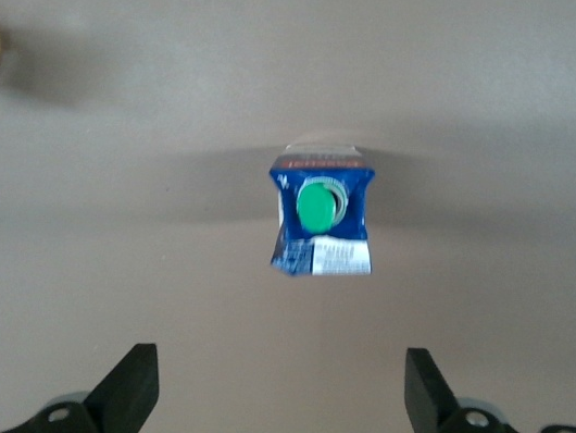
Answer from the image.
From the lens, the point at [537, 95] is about 43 cm away.
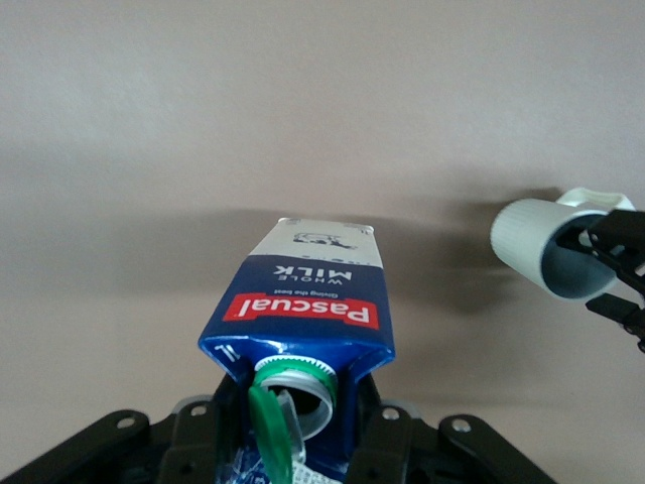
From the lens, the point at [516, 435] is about 49 cm away.
